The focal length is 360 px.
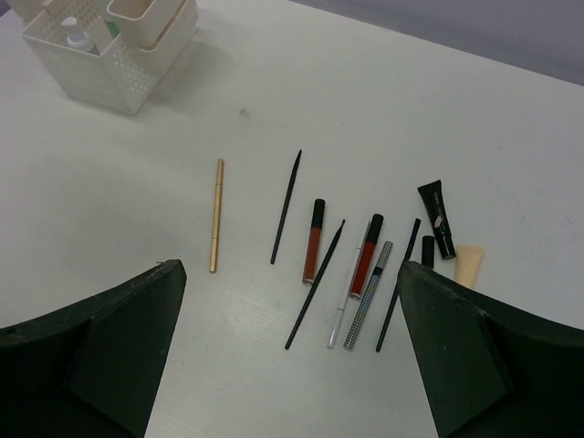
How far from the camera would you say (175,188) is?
1.481 ft

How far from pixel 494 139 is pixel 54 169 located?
585 millimetres

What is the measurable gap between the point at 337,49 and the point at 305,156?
210 millimetres

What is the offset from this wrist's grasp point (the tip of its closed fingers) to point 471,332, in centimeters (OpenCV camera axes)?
(4.4, 0.7, -6.2)

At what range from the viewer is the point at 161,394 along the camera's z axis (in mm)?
348

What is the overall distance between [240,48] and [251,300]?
39.7 centimetres

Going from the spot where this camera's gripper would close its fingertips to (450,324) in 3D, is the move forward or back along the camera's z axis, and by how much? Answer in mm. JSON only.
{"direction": "back", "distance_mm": 51}

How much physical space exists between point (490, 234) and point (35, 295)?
1.713ft

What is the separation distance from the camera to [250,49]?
562 mm

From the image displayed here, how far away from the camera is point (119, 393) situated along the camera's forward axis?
95 millimetres

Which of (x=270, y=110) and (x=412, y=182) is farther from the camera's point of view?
(x=270, y=110)

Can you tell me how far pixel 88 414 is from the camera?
3.21 inches

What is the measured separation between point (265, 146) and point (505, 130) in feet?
1.07

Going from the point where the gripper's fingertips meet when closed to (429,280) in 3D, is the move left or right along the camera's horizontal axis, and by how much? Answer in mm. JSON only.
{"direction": "right", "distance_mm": 45}

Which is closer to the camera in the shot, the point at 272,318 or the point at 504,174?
the point at 272,318

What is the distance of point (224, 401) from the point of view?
0.34m

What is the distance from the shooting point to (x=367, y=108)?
506mm

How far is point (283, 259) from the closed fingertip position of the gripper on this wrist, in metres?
0.26

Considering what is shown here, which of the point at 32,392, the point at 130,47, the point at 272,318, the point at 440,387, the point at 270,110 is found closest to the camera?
the point at 32,392

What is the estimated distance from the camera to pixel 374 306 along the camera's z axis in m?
0.38

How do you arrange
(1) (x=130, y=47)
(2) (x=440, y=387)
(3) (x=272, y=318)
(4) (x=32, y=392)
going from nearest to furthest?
(4) (x=32, y=392) < (2) (x=440, y=387) < (3) (x=272, y=318) < (1) (x=130, y=47)

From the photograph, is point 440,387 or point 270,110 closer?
point 440,387

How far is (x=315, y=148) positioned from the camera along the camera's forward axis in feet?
1.56

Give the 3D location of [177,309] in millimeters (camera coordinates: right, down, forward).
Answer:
(-44, 37, 142)

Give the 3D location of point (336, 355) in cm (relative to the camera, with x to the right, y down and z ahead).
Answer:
(4.8, 13.9, 36.3)

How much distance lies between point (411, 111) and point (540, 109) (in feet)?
0.61

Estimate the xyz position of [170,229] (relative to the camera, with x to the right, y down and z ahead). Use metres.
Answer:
(-0.141, 0.014, 0.426)
